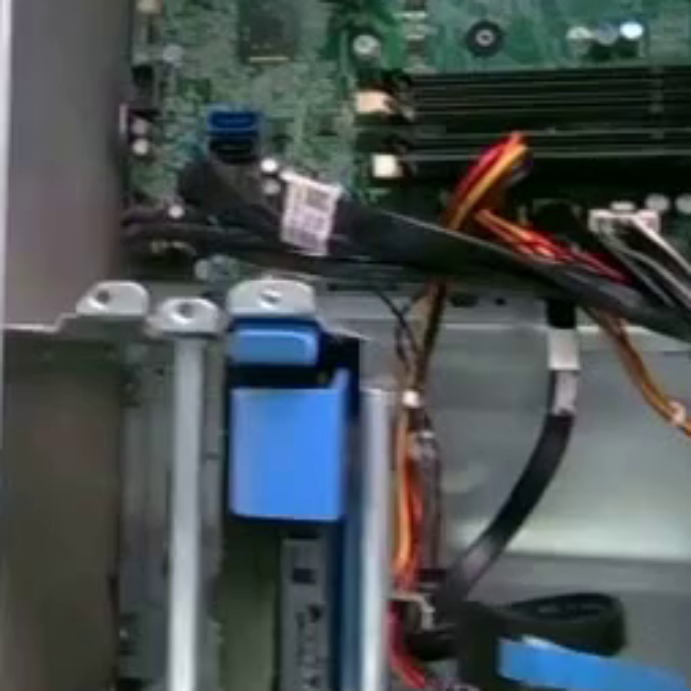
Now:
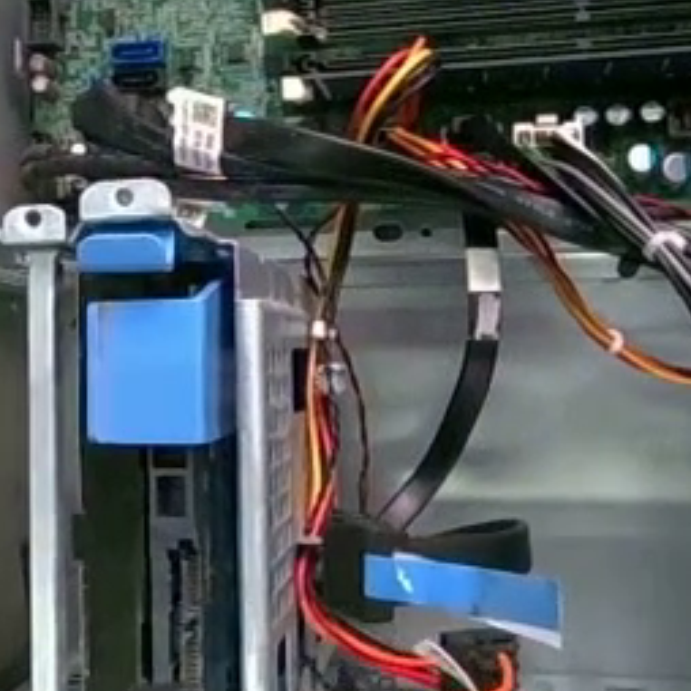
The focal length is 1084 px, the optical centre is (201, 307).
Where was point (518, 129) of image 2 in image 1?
[595, 214]
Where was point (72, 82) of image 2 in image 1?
[168, 145]
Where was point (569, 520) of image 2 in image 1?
[627, 578]
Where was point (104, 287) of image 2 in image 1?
[248, 374]
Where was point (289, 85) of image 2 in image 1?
[381, 163]
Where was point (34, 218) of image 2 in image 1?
[186, 310]
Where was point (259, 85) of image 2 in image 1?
[347, 157]
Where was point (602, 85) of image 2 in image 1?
[674, 175]
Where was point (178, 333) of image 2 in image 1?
[315, 421]
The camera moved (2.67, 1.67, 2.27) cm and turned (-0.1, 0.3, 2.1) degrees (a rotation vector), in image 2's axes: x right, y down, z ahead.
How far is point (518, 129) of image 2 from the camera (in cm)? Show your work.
Same point in image 1: (595, 214)
Lens distortion: small
Corrected for the turn = (595, 214) rotated by (0.1, -0.3, -2.1) degrees = (585, 198)
Parallax in y = 198 - 129 = 69 px
Pixels from centre = 198 - 307 = -109 px
Depth = (focal length * move down - pixels from centre * move ahead) / parallax = (1084 * 1.67 - (-109) * 2.27) / 69 = (1810.28 - (-247.43)) / 69 = 2057.71 / 69 = 29.8 cm
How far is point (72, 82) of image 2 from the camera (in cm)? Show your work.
Same point in image 1: (168, 145)
Lens distortion: small
Corrected for the turn = (168, 145) rotated by (0.1, -0.3, -2.1) degrees = (156, 144)
Parallax in x = 156 - 72 = 84 px
Pixels from centre = 156 - 201 = -45 px
Depth = (focal length * move right - pixels from centre * move ahead) / parallax = (1084 * 2.67 - (-45) * 2.27) / 84 = (2894.28 - (-102.15)) / 84 = 2996.43 / 84 = 35.7 cm
